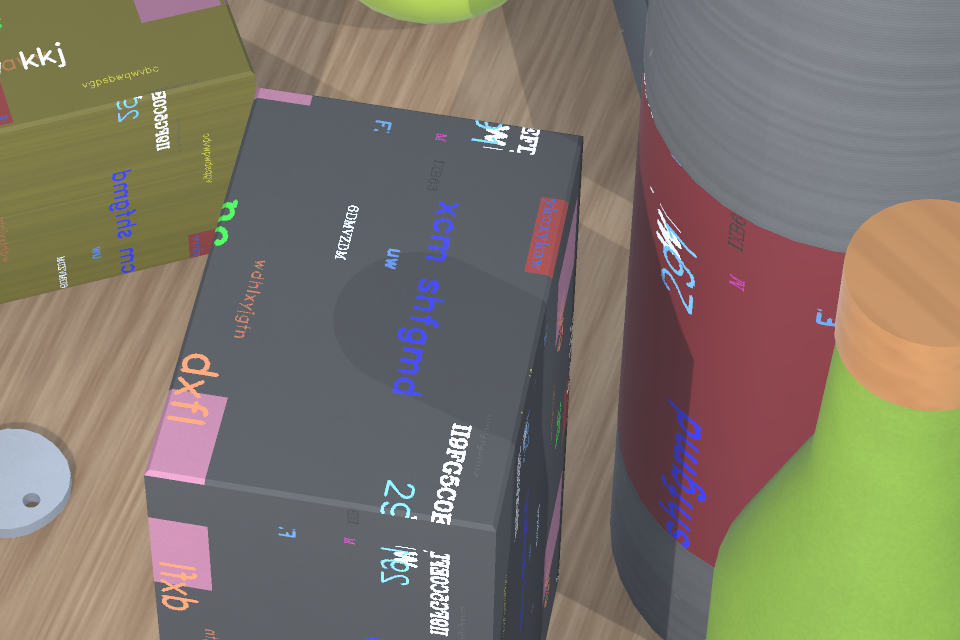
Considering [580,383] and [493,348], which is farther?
[580,383]

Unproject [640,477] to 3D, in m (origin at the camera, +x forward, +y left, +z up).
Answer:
(0.803, -0.034, -0.033)

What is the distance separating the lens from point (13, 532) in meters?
0.846

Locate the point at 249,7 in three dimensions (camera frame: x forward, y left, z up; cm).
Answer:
(94.6, 5.7, 7.8)

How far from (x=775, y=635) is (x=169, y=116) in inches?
9.88

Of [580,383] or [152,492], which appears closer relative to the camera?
[152,492]

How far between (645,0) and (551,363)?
0.638 ft

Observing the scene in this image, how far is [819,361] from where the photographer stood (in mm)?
730

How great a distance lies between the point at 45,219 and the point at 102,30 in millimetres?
46

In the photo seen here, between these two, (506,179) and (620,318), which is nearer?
(506,179)

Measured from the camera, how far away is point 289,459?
0.674 metres

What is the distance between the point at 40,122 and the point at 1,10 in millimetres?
35

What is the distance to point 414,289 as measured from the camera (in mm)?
698

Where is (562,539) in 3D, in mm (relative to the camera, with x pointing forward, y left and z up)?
(850, -18, -49)

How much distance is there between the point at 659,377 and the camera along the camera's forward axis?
76.9 cm

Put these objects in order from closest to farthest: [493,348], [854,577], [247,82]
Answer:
1. [854,577]
2. [493,348]
3. [247,82]

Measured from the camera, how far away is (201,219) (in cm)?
88.6

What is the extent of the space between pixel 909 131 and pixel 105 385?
262 millimetres

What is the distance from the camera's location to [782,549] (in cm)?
65.3

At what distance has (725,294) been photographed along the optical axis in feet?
2.388

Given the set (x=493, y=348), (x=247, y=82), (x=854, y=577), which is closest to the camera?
(x=854, y=577)

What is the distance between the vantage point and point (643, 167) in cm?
73.9

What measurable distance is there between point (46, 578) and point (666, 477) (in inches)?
5.78
